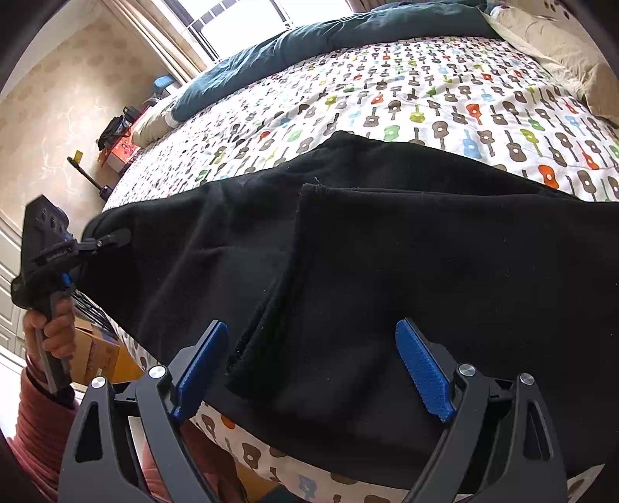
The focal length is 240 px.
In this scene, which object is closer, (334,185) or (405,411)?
(405,411)

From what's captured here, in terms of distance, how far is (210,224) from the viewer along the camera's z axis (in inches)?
7.85

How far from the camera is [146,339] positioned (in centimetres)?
17.3

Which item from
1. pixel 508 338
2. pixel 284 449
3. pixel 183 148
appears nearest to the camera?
pixel 508 338

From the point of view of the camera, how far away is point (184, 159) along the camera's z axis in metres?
0.442

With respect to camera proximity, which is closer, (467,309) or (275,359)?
(467,309)

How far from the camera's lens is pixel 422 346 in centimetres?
8.3

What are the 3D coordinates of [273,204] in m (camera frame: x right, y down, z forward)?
(-0.031, -0.044, 0.186)

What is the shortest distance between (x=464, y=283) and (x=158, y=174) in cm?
67.1

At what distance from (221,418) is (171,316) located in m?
0.095

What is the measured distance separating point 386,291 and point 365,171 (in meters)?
0.095

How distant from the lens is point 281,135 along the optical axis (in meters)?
0.299

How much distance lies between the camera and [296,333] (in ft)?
0.410

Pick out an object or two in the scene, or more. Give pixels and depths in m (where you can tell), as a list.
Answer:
- guitar-print cover (426,97): 0.219 m
- cardboard box (101,356)

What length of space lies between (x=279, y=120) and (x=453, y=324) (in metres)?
0.359

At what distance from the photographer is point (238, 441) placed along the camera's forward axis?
134 mm

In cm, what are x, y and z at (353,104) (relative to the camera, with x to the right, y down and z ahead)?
(5.5, -20.7, 26.5)

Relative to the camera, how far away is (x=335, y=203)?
0.438ft
